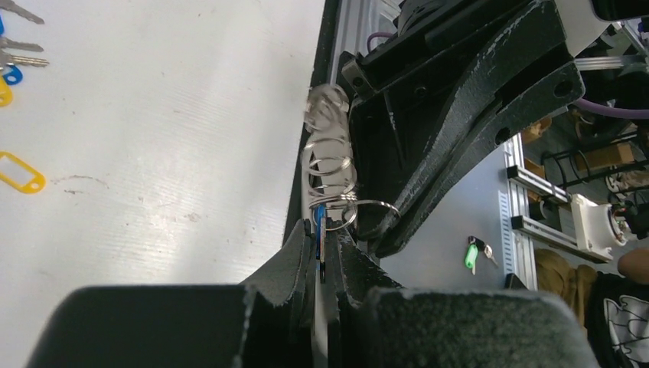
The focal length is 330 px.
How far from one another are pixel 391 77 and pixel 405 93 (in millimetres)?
22

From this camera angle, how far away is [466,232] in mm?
657

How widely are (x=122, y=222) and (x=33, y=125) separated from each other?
0.126 metres

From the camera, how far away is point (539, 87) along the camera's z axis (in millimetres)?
156

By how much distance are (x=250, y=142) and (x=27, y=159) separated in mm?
231

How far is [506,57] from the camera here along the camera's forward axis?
0.146 metres

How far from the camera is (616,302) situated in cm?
84.2

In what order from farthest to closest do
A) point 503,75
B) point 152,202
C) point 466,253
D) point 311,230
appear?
point 466,253 > point 152,202 > point 503,75 > point 311,230

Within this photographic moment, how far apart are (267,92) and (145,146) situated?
18.7 cm

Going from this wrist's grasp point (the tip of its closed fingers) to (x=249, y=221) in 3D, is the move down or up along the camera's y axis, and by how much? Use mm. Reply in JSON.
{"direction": "down", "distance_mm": 25}

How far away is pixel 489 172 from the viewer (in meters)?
0.759

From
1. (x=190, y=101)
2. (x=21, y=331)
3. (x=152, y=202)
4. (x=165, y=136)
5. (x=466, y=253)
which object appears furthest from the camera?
(x=466, y=253)

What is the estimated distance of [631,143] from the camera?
3028mm

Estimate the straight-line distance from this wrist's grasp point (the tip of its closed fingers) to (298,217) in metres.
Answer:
0.320

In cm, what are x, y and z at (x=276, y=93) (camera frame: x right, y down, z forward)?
(-7.7, -13.9, 49.5)

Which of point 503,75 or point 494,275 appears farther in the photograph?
point 494,275

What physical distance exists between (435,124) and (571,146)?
13.267 feet

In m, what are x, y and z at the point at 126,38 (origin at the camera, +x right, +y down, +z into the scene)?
(-0.243, -0.179, 0.396)

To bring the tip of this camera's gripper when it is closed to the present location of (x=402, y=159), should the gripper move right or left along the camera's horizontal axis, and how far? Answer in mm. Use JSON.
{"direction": "right", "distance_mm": 36}

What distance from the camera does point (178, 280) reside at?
0.360 meters

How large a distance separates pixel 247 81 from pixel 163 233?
9.36 inches

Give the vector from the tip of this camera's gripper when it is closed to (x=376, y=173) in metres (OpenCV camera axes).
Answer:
(0.025, -0.025, 0.014)

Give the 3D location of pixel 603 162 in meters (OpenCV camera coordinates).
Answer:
(2.640, -0.240, 3.148)

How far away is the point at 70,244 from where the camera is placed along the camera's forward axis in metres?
0.316

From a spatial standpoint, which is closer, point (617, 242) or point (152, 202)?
point (152, 202)

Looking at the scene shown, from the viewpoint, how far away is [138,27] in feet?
1.334

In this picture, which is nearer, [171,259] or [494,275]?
[171,259]
